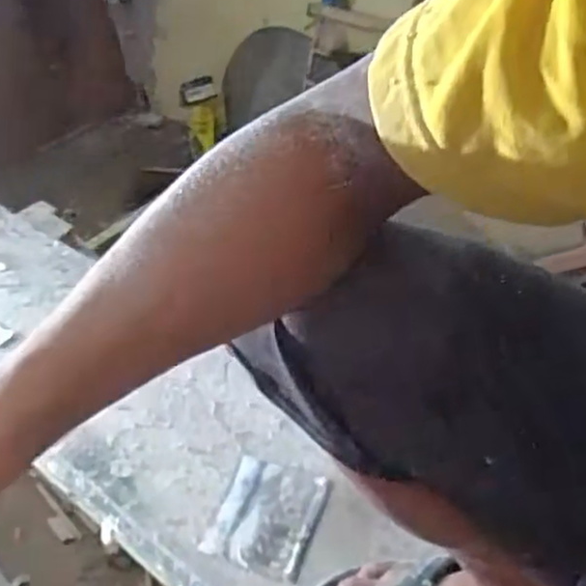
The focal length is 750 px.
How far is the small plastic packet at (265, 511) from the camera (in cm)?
77.6
